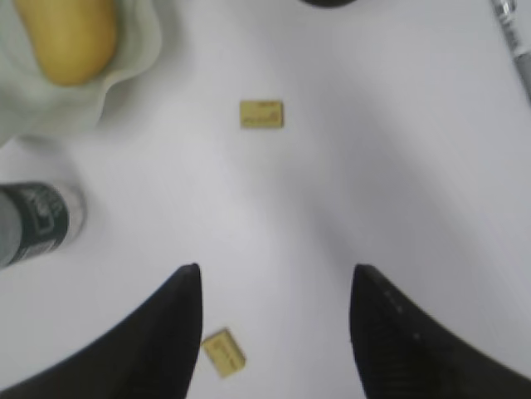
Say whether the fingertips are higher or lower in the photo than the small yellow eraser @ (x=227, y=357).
Higher
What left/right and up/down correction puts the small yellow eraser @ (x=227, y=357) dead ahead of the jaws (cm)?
left: 3.3, down: 16.9
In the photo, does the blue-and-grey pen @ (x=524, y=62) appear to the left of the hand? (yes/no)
No
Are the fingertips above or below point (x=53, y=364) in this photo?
Above
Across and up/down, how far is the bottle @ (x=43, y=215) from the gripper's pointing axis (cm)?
left: 15.3, down: 4.6
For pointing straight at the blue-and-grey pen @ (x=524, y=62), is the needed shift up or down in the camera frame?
up
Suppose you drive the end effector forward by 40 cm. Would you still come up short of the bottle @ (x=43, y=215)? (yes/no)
No
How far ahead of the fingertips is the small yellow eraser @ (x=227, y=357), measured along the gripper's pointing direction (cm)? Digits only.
15.0
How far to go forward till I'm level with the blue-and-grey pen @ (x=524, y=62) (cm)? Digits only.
21.6
